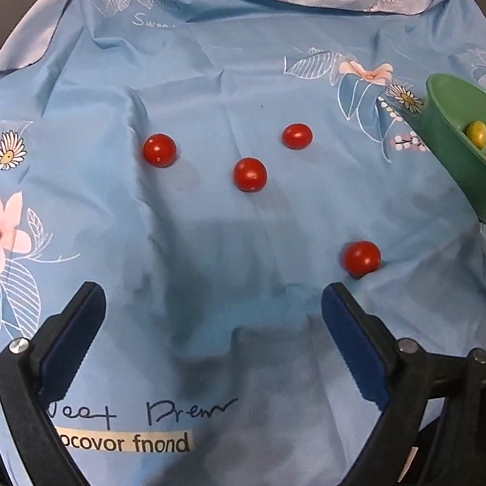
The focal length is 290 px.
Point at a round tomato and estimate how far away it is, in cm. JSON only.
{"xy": [251, 176], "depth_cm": 23.5}
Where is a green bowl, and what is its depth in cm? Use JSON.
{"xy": [456, 103], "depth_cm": 27.6}
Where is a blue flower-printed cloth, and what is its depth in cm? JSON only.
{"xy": [214, 393], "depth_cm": 13.9}
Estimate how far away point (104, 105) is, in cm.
28.8
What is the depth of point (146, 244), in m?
0.187
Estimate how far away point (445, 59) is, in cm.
47.5
